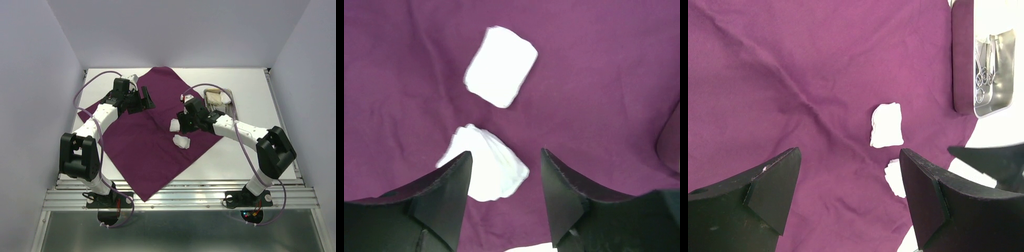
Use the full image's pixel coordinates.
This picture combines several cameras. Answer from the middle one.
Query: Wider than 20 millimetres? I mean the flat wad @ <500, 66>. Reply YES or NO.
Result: YES
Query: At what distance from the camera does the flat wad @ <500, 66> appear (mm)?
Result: 198 millimetres
